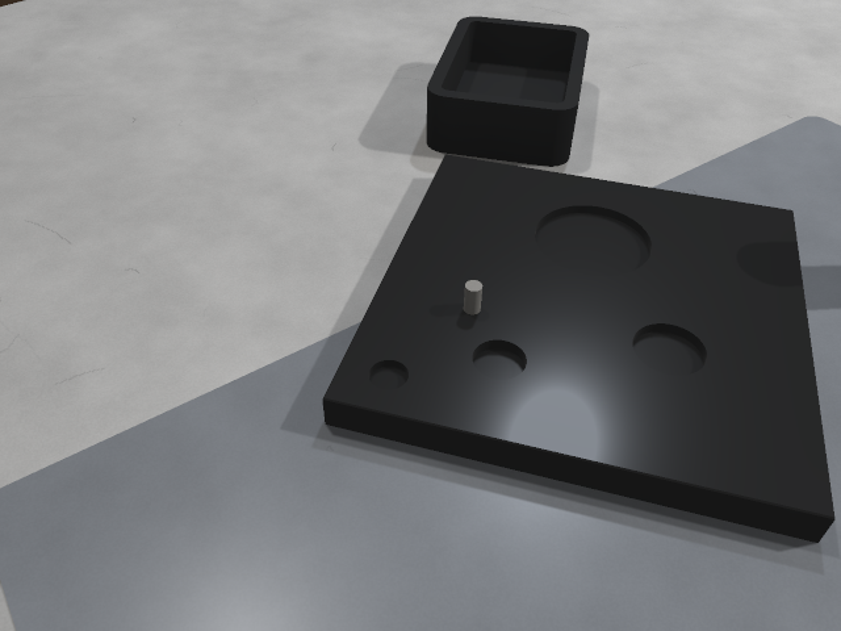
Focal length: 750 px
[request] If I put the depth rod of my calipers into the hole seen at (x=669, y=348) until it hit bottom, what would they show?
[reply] 0.4 cm.
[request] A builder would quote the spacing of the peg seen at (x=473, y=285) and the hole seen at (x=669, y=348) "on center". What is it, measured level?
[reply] 7.2 cm.
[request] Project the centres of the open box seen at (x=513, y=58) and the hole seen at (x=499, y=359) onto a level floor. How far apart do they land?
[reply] 20.5 cm.
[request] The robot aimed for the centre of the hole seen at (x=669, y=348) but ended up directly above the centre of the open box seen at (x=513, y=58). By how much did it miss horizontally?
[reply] 20.1 cm.
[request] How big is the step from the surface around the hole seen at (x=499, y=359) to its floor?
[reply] 0.5 cm.
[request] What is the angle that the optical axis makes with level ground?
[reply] 43 degrees.
